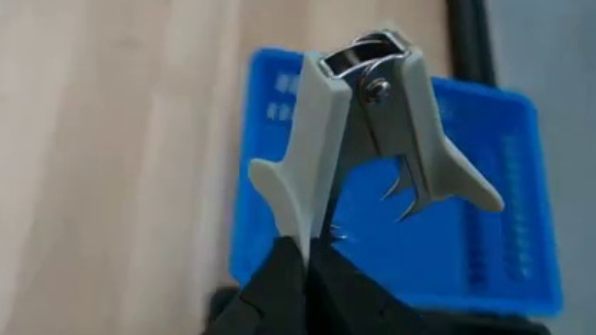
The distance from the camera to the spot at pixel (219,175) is 25.6 cm.
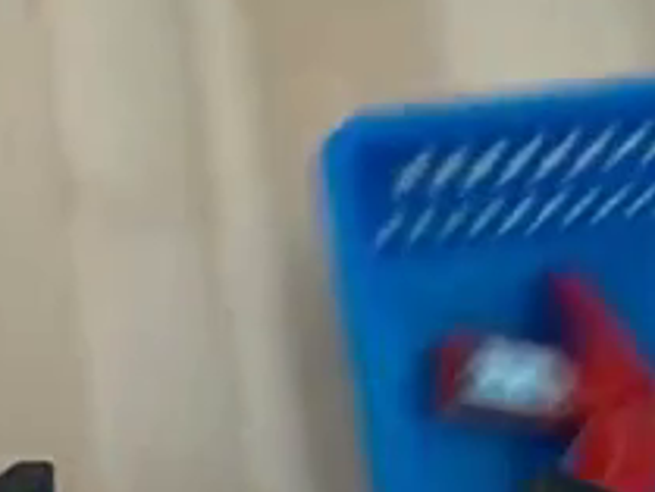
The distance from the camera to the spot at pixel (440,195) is 20.6 cm.
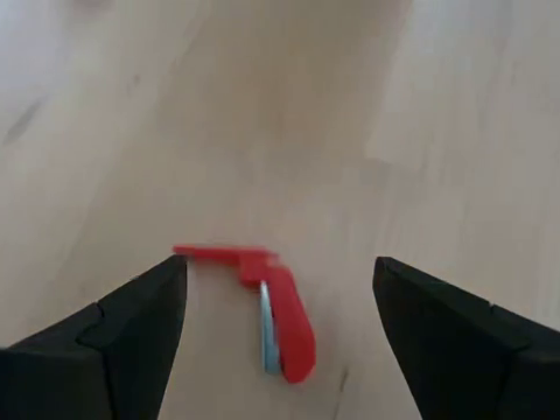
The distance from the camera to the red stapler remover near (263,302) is 13.2 cm.
